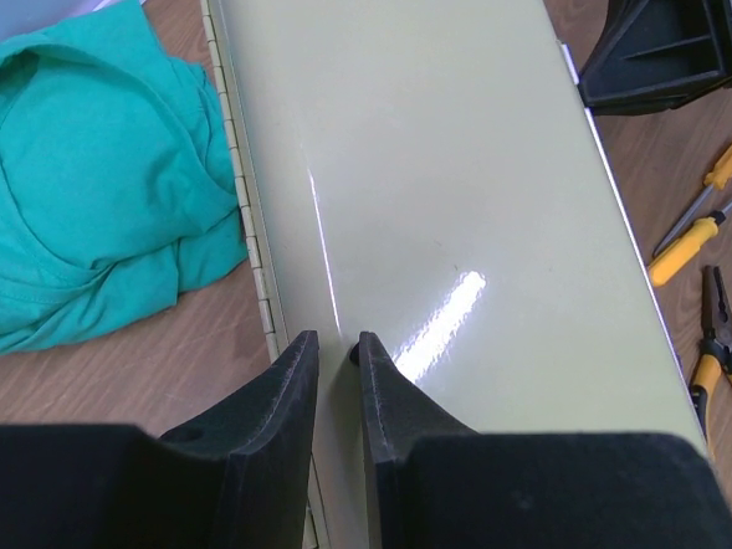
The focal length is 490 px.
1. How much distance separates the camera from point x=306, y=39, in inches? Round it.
7 in.
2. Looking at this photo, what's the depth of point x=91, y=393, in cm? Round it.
32 cm.
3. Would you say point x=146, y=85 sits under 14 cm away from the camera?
No.
